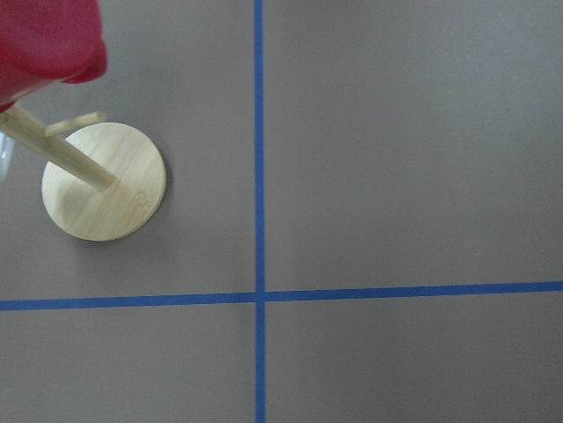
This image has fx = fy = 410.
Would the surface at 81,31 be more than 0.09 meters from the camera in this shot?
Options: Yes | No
Yes
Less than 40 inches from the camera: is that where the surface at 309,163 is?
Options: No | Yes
Yes
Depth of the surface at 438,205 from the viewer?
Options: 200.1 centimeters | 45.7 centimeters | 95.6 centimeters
45.7 centimeters
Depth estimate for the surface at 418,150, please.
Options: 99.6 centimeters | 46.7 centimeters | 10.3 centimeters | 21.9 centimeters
46.7 centimeters
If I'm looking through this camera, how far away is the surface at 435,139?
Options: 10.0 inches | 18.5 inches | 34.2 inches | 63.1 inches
18.5 inches
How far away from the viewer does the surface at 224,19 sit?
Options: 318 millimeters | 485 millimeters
485 millimeters
